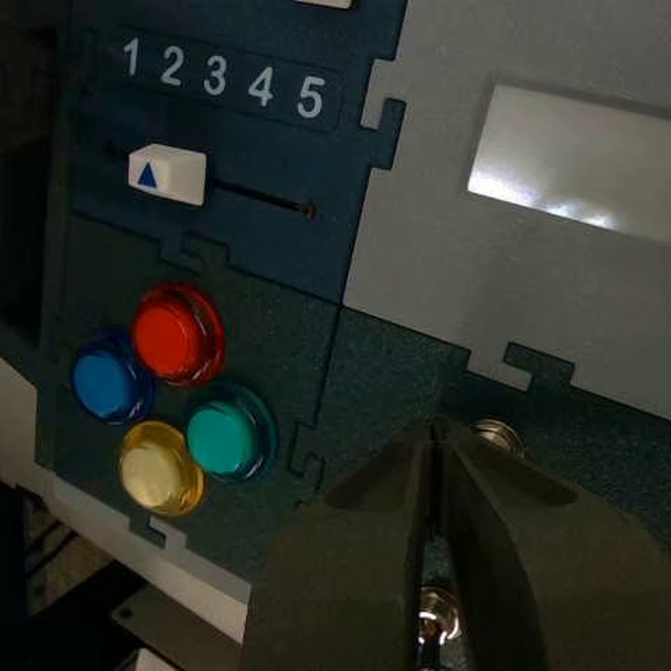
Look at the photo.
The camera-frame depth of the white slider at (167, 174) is 15.6 cm.
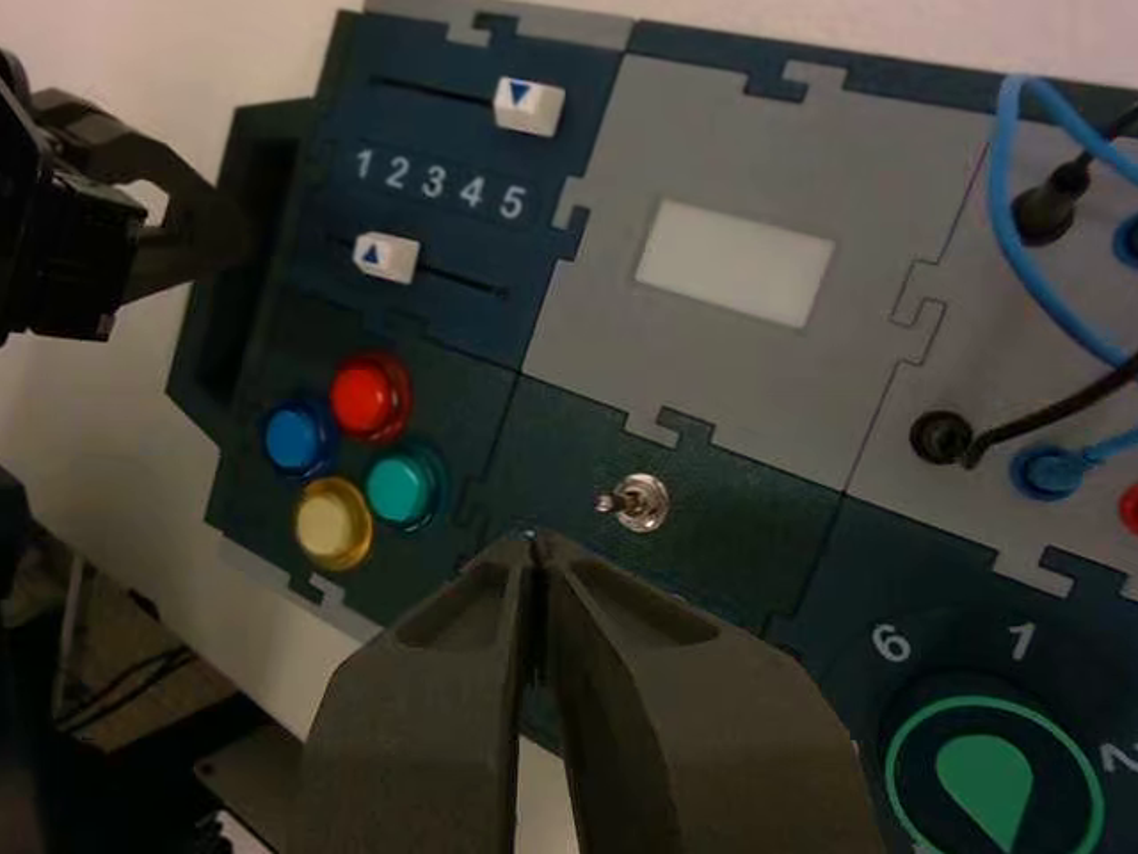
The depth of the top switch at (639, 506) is 22.3 cm.
